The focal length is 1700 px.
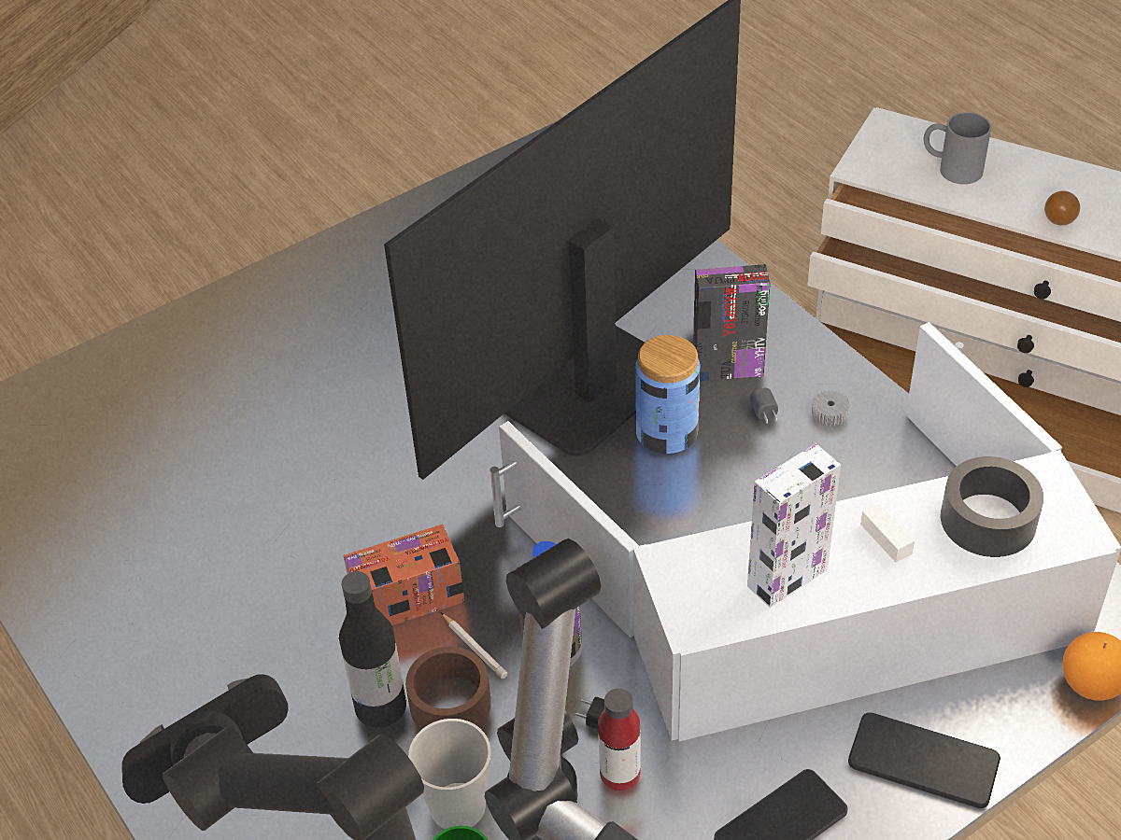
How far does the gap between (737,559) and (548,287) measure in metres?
0.442

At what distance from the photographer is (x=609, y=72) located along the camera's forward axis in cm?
387.4

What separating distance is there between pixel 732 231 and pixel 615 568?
1.657m

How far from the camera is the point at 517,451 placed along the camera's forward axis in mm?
2018

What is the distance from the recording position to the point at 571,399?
2272 millimetres

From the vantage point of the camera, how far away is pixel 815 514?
1767mm

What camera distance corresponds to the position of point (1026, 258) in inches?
109.35

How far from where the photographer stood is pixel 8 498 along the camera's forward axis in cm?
220.0

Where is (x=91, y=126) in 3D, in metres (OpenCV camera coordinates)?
(-1.051, -0.658, 3.806)

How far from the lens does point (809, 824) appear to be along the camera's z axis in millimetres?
1826

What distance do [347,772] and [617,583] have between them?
716 mm

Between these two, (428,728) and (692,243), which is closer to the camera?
(428,728)

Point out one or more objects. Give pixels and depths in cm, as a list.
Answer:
- bottle (618,741): 180.1 cm

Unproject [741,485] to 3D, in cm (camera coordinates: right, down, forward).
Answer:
(23.1, 8.4, 216.9)

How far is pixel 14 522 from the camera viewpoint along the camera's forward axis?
7.129 feet

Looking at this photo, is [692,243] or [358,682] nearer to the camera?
[358,682]

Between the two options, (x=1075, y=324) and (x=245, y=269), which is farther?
(x=1075, y=324)

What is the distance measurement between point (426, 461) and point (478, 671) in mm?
285
